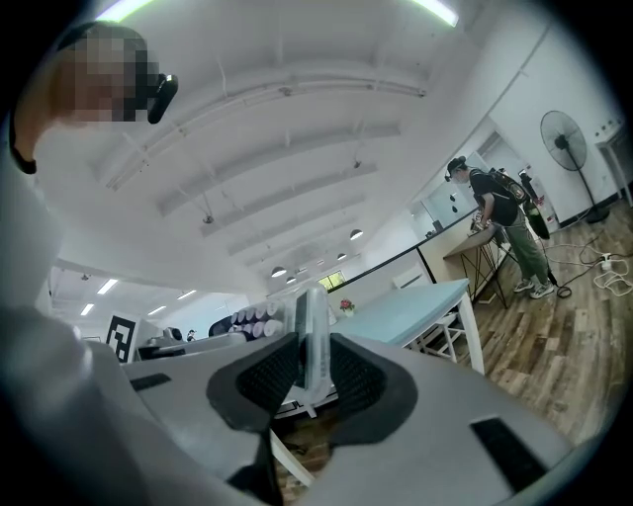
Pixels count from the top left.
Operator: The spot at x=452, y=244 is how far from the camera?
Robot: 1474 mm.
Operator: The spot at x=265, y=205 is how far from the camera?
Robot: 3587 mm.
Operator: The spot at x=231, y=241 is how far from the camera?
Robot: 4198 mm.
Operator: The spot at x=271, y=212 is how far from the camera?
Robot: 4004 mm.
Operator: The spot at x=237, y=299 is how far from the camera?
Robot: 5149 mm.
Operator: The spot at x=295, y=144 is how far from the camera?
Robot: 2461 mm.
